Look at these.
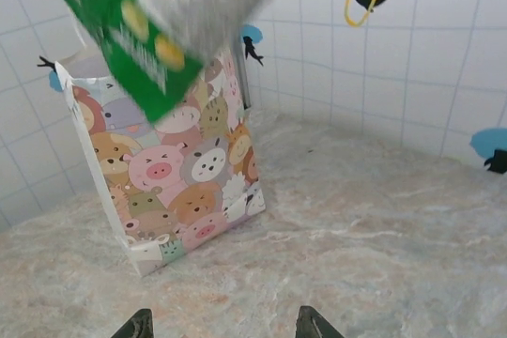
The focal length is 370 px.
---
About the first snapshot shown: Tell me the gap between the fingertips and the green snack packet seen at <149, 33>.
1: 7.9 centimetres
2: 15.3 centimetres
2
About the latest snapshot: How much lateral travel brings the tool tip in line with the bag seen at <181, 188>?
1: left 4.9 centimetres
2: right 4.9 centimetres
1
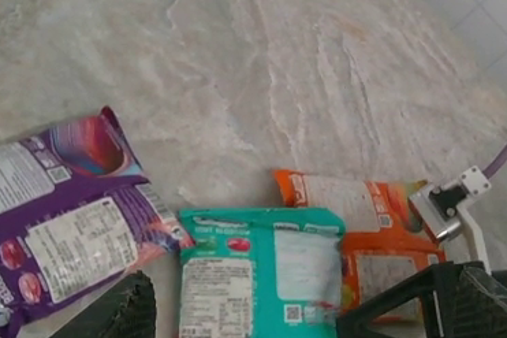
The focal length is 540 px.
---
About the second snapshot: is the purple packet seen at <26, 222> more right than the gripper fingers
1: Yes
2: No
2
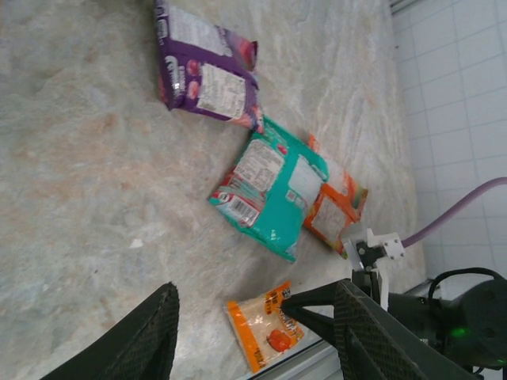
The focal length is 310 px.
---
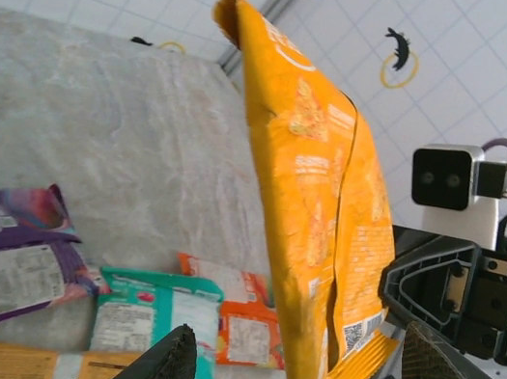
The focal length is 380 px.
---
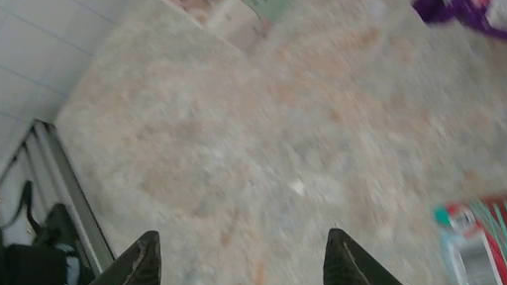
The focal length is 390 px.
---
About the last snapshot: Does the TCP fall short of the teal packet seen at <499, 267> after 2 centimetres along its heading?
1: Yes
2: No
1
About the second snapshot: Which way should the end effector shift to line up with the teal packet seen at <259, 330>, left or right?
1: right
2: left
2
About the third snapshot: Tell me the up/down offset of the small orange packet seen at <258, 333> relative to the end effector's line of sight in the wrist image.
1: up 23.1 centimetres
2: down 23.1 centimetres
2
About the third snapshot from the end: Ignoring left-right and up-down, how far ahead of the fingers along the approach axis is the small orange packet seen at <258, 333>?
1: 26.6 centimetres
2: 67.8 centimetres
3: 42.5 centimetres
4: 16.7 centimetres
4
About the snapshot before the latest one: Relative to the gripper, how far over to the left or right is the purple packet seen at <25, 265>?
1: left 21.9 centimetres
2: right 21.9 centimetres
1
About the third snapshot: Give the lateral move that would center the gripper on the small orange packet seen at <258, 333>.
right 0.4 centimetres
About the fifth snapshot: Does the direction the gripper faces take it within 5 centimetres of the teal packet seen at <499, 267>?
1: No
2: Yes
1
